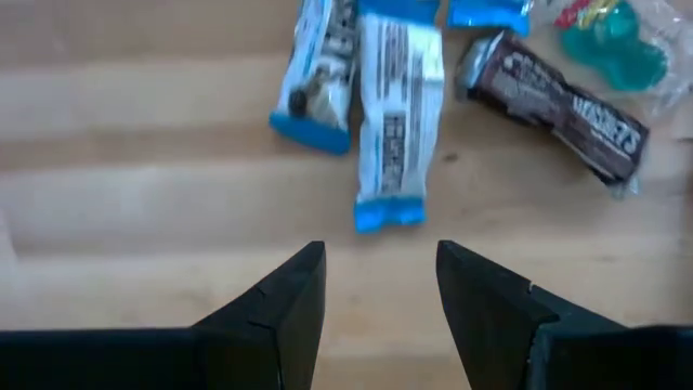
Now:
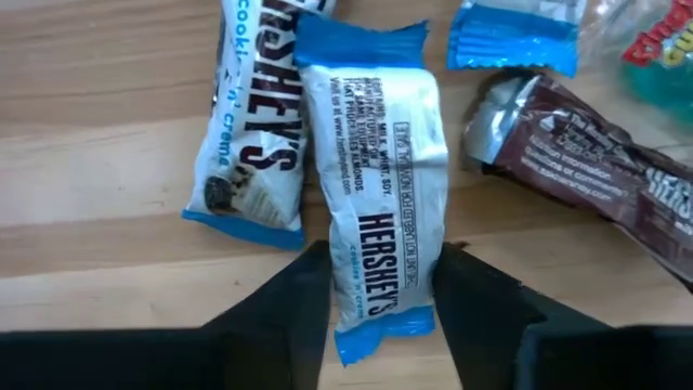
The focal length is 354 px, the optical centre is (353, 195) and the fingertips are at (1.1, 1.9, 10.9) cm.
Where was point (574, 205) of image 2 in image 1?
[527, 119]
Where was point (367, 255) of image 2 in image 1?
[386, 144]
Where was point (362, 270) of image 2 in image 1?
[381, 155]
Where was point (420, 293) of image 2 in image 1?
[418, 182]
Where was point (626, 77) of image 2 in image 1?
[561, 40]
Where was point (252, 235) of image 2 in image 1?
[313, 136]
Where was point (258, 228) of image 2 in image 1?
[320, 128]
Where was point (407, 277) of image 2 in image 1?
[410, 165]
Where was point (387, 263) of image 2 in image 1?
[398, 152]
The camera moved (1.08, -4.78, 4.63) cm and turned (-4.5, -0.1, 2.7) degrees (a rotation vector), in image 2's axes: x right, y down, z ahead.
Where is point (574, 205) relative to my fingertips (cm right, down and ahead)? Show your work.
Match in image 1: (527, 119)
Lens distortion: small
Corrected for the turn = (527, 119) rotated by (4.5, 0.1, -2.7) degrees = (527, 81)
Parallax in y = 81 - 205 = -124 px
Pixels from centre = 81 - 195 = -114 px
Depth = (focal length * move down - pixels from centre * move ahead) / parallax = (354 * (-4.78) - (-114) * 4.63) / (-124) = (-1692.12 - (-527.82)) / (-124) = -1164.3 / (-124) = 9.4 cm
Right of the camera = (x - centre x) * depth / focal length = (574 - 353) * 9.4 / 354 = 5.9 cm
Down from the camera = (y - centre y) * depth / focal length = (205 - 195) * 9.4 / 354 = 0.3 cm
From the fingertips = (right, down, depth) - fingertips = (5.9, 0.3, 9.4) - (1.1, 1.9, 10.9) = (4.8, -1.6, -1.5) cm
Between the fingers? no
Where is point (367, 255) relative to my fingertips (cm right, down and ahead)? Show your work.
Match in image 1: (386, 144)
Lens distortion: small
Corrected for the turn = (386, 144) rotated by (4.5, 0.1, -2.7) degrees = (384, 114)
Parallax in y = 114 - 255 = -141 px
Pixels from centre = 114 - 195 = -81 px
Depth = (focal length * move down - pixels from centre * move ahead) / parallax = (354 * (-4.78) - (-81) * 4.63) / (-141) = (-1692.12 - (-375.03)) / (-141) = -1317.09 / (-141) = 9.3 cm
Right of the camera = (x - centre x) * depth / focal length = (367 - 353) * 9.3 / 354 = 0.4 cm
Down from the camera = (y - centre y) * depth / focal length = (255 - 195) * 9.3 / 354 = 1.6 cm
From the fingertips = (right, down, depth) - fingertips = (0.4, 1.6, 9.3) - (1.1, 1.9, 10.9) = (-0.7, -0.3, -1.6) cm
Between the fingers? yes
